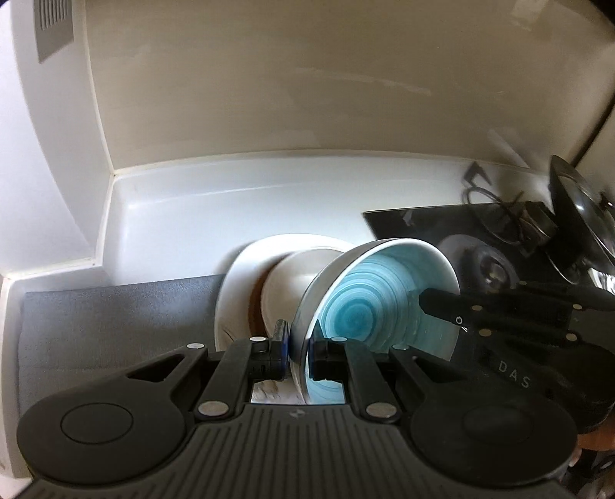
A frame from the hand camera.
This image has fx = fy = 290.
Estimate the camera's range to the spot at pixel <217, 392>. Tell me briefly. In this image, the depth of the spot at pixel <217, 392> is roughly 0.067 m.
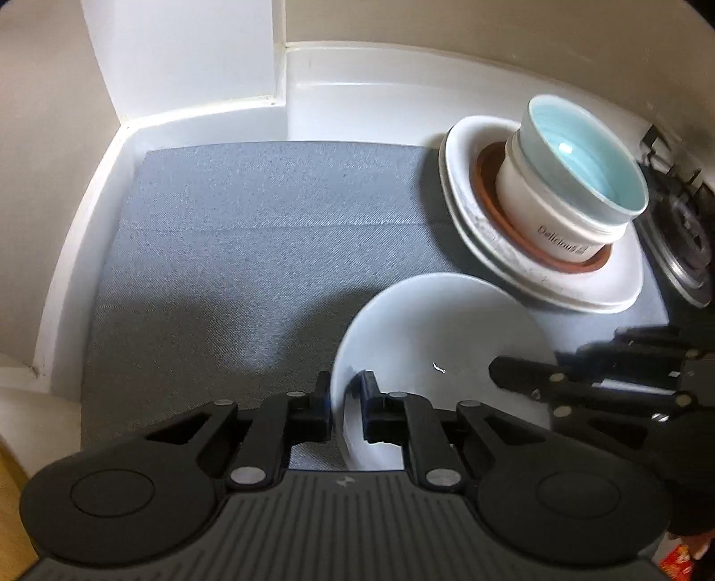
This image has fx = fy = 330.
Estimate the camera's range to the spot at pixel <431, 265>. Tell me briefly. In this image, the depth of the spot at pixel <431, 265> is roughly 0.229 m.
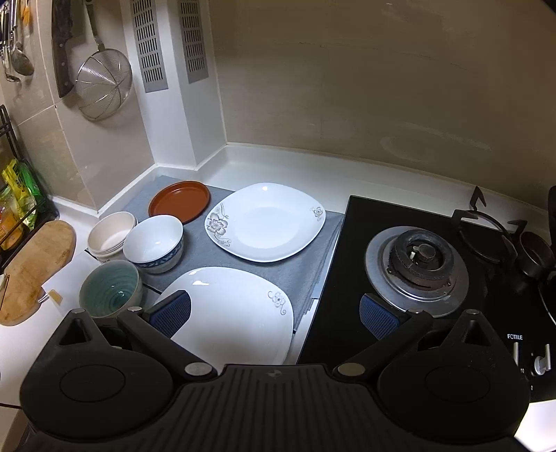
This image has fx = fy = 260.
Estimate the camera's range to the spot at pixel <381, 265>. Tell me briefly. In this image, the depth of the spot at pixel <381, 265> is roughly 0.402 m.
